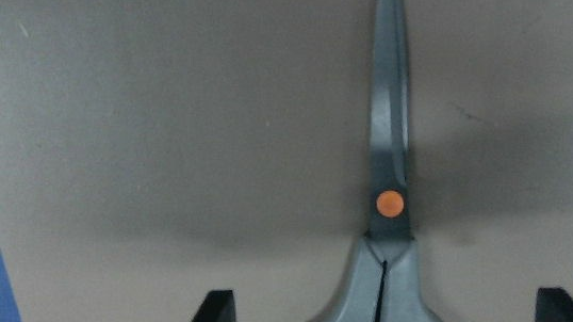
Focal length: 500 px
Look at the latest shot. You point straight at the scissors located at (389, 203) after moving 0 cm to the right and 2 cm up.
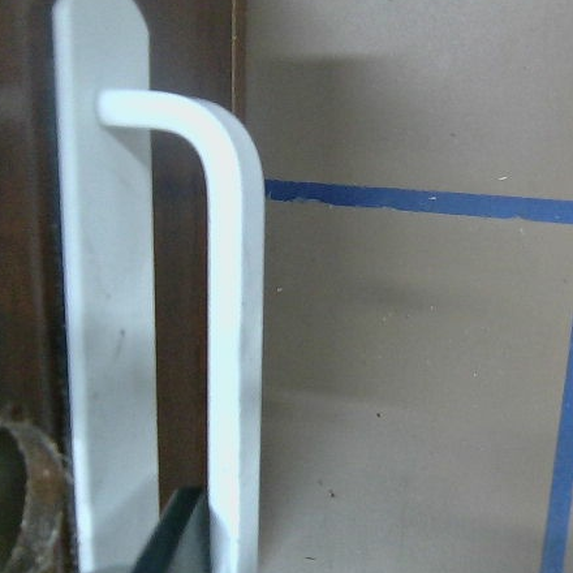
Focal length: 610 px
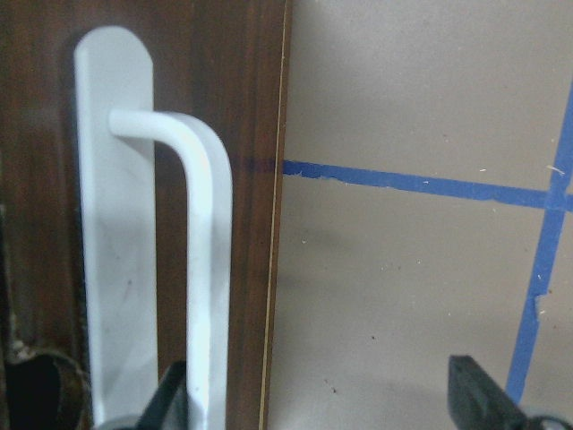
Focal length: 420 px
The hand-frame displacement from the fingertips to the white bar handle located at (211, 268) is 3 cm to the left, 5 cm up and 4 cm back.
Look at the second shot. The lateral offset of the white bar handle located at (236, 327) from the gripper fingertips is 4 cm to the left.
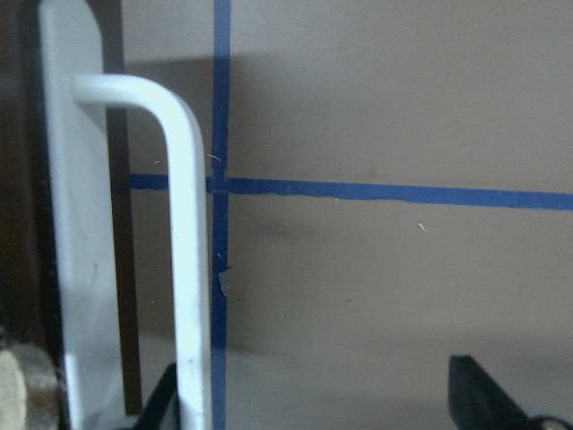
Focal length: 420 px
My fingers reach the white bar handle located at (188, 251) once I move 4 cm to the left, 5 cm up and 3 cm back.
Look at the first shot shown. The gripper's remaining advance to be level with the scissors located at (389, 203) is 3 cm.
